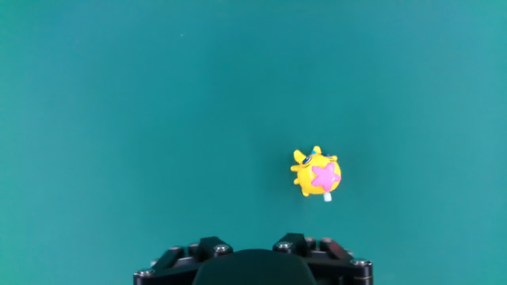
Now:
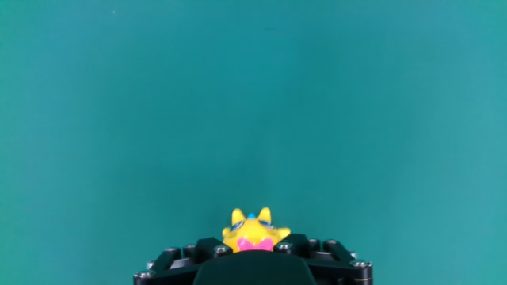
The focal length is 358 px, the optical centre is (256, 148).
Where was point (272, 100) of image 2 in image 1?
[308, 62]
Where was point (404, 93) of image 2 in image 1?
[397, 27]
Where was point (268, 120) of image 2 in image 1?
[310, 77]
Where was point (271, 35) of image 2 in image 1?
[294, 15]
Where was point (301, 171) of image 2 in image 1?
[343, 104]
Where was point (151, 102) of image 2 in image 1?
[227, 90]
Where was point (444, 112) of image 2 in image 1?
[427, 32]
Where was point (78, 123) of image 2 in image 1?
[182, 119]
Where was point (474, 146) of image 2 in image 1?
[453, 50]
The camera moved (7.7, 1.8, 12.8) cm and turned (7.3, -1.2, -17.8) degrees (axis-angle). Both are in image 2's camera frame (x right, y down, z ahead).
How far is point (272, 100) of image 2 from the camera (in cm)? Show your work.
Same point in image 1: (308, 62)
Lens distortion: small
Without the rotation = (308, 62) rotated by (-7.3, 1.2, 17.8) degrees = (331, 129)
Disparity in x = 331 - 272 = 59 px
Pixels from centre = 331 - 256 = 75 px
Depth = (focal length · move right - pixels from centre · move ahead) / disparity = (358 · 7.7 - 75 · 12.8) / 59 = (2756.6 - 960) / 59 = 1796.6 / 59 = 30.5 cm
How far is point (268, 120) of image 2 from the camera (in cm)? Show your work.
Same point in image 1: (310, 77)
Lens distortion: small
Without the rotation = (310, 77) rotated by (-7.3, 1.2, 17.8) degrees = (329, 143)
Disparity in x = 329 - 268 = 61 px
Pixels from centre = 329 - 256 = 73 px
Depth = (focal length · move right - pixels from centre · move ahead) / disparity = (358 · 7.7 - 73 · 12.8) / 61 = (2756.6 - 934.4) / 61 = 1822.2 / 61 = 29.9 cm
